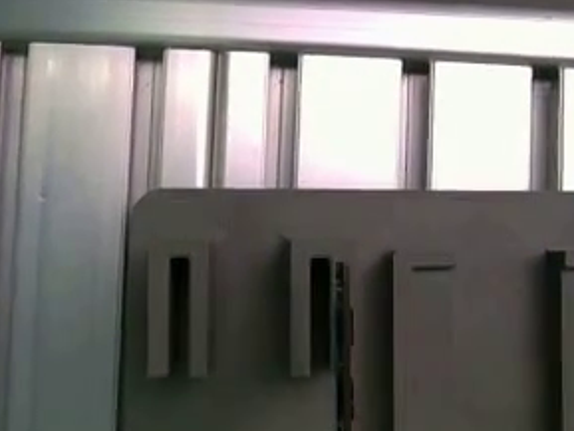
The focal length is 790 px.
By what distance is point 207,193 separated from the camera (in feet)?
0.734

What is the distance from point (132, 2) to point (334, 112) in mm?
68

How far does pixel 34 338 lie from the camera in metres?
0.226

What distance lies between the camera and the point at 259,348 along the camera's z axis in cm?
22.3

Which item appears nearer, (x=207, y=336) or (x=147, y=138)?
(x=207, y=336)

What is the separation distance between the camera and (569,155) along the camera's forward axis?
9.28 inches

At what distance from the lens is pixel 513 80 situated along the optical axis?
0.236m

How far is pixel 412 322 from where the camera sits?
21.6 cm

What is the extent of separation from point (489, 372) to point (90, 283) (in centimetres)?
11.8

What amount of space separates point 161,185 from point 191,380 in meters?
0.056

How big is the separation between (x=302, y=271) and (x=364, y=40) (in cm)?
7.2

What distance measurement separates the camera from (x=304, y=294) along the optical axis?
0.217 metres

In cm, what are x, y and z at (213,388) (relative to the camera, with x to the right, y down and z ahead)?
(-2.1, 4.9, 22.2)

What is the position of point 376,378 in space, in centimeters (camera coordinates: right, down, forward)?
(2.5, 4.6, 22.3)

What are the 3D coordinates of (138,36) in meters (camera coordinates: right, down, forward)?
(-0.044, -0.053, 0.232)

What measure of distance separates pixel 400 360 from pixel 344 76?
84 mm

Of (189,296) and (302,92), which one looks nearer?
(189,296)

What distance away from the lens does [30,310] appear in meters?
0.226

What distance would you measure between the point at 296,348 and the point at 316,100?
0.238 ft

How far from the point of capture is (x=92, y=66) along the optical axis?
0.759ft
